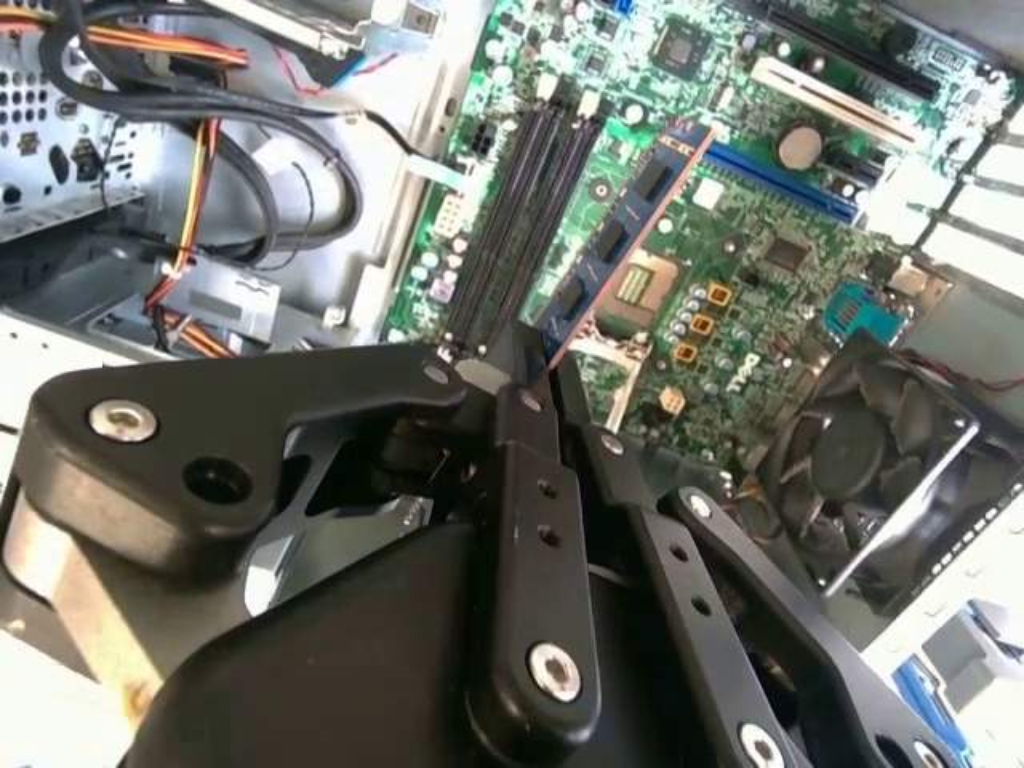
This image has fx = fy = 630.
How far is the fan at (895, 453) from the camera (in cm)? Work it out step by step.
True size ≈ 9.3 cm
Endpoints: (808, 565), (948, 387)
Size in pixels = √((948 - 808)² + (565 - 387)²) = 226 px
Depth = focal length × true size / size in pixels = 630 × 9.3 / 226 = 25.9 cm
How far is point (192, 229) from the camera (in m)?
0.29
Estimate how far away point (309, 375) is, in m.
0.09
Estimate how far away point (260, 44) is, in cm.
30.2
